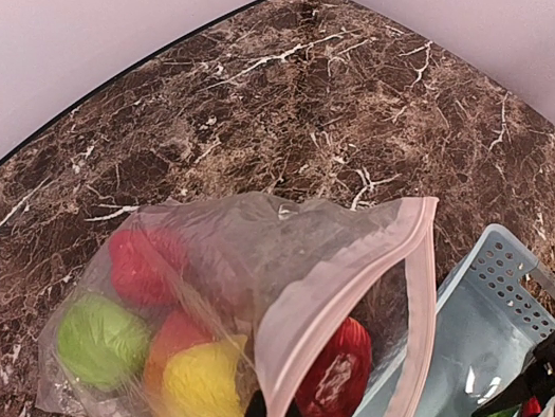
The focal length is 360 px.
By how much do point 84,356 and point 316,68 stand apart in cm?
47.4

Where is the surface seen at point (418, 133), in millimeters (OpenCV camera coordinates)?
(192, -101, 464)

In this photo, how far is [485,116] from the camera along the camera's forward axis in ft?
1.658

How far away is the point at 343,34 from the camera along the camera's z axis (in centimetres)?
57.7

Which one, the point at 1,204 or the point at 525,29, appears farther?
the point at 525,29

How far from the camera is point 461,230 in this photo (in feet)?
1.283

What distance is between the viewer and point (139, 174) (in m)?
0.390

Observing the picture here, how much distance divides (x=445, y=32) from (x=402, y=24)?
101mm

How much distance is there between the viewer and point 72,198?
0.366 meters

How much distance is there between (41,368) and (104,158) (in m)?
0.249

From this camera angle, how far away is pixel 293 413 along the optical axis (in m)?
0.076

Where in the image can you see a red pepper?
[142, 263]

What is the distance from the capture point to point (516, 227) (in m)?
0.401

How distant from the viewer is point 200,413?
0.201m

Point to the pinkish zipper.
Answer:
(417,306)

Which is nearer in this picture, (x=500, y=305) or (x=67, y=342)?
(x=67, y=342)

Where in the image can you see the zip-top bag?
(284, 263)

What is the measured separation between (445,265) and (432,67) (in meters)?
0.370

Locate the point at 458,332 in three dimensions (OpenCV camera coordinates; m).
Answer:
(0.185, 0.125, 0.323)

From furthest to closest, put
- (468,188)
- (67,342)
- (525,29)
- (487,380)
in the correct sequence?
(525,29)
(468,188)
(487,380)
(67,342)
